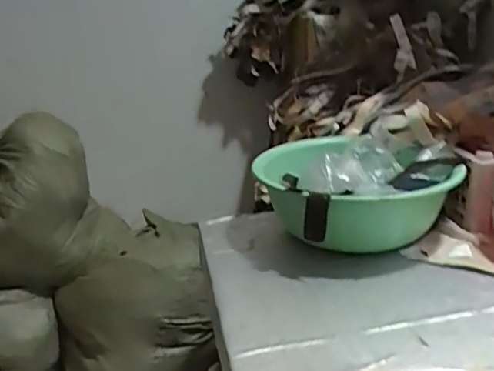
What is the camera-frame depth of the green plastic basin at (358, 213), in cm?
84.2
